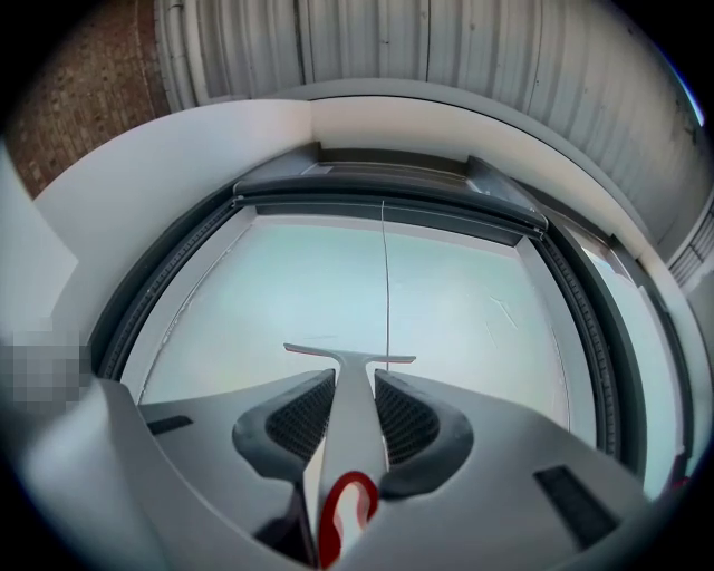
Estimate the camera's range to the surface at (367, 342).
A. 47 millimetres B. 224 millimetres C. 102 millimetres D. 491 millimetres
B. 224 millimetres
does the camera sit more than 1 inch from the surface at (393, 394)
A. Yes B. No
A. Yes
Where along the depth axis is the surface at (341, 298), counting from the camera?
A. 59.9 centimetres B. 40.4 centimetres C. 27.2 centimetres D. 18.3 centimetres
C. 27.2 centimetres
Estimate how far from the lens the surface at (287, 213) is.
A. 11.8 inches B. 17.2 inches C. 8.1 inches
B. 17.2 inches
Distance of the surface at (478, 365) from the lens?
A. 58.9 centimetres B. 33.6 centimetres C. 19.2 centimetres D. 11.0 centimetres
C. 19.2 centimetres
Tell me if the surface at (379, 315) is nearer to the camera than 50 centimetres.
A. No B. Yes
B. Yes
